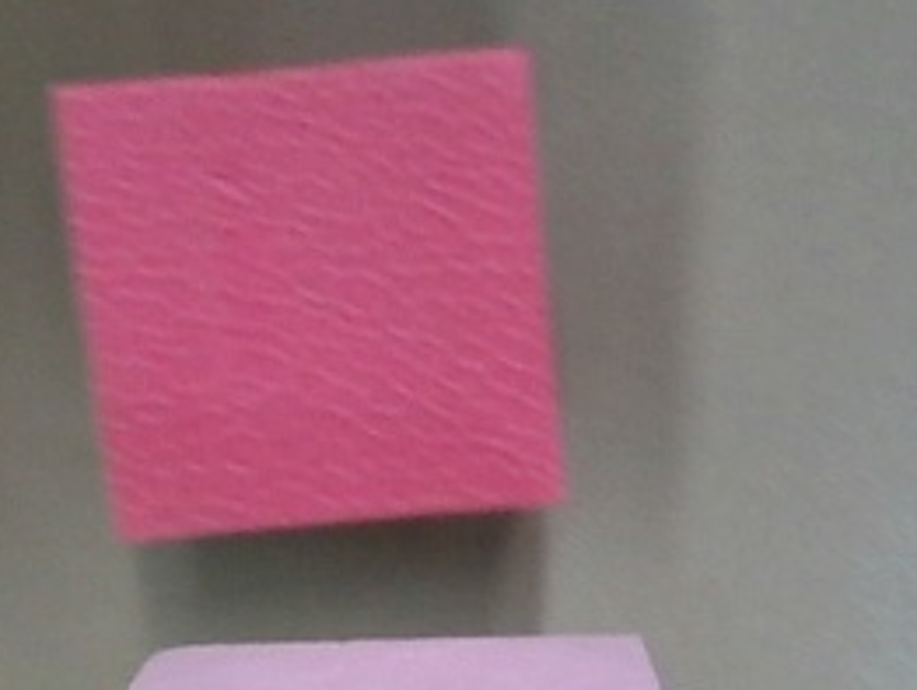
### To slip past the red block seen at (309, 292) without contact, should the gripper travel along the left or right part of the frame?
Right

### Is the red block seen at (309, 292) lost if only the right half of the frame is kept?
Yes

